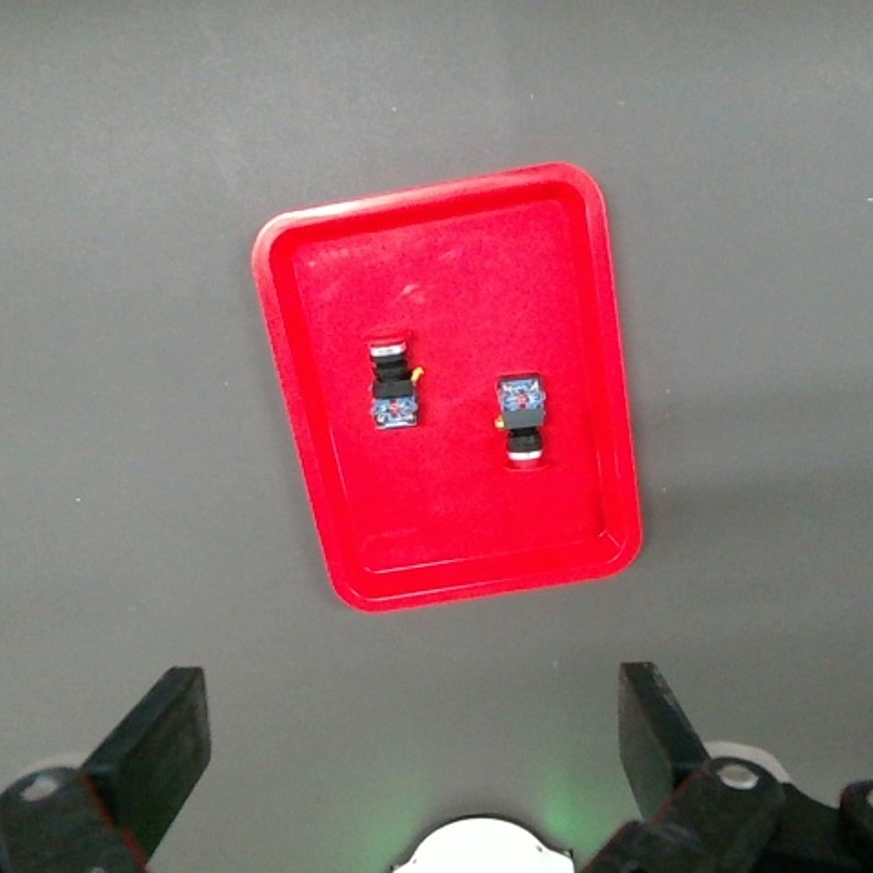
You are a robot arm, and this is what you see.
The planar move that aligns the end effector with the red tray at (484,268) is three centimetres right and sixteen centimetres up.
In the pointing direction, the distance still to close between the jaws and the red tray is forty centimetres.
